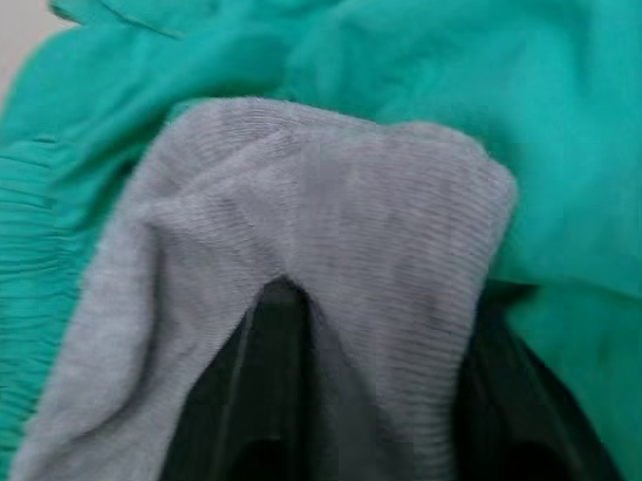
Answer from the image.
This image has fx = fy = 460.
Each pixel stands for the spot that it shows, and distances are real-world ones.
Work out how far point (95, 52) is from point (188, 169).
0.070 m.

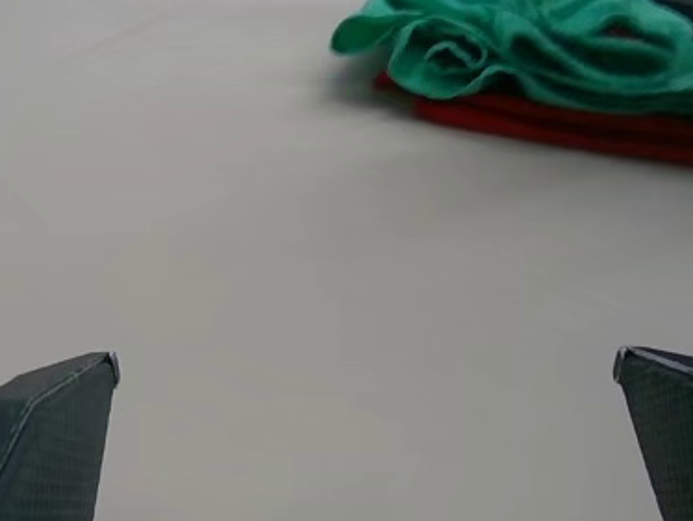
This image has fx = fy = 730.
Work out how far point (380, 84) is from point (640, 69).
0.144 m.

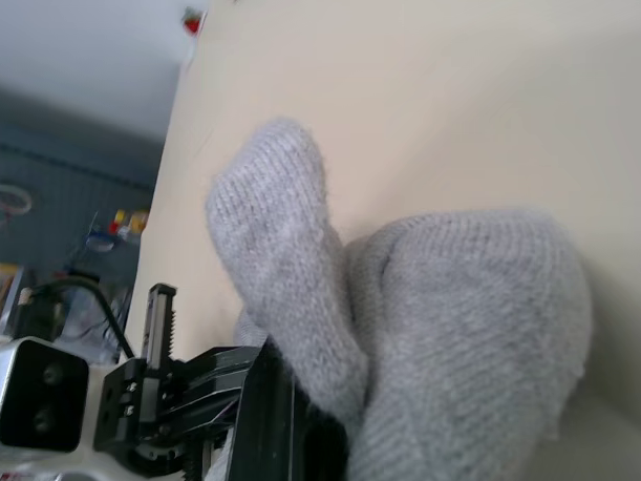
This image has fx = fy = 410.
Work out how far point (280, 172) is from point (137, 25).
0.947 m.

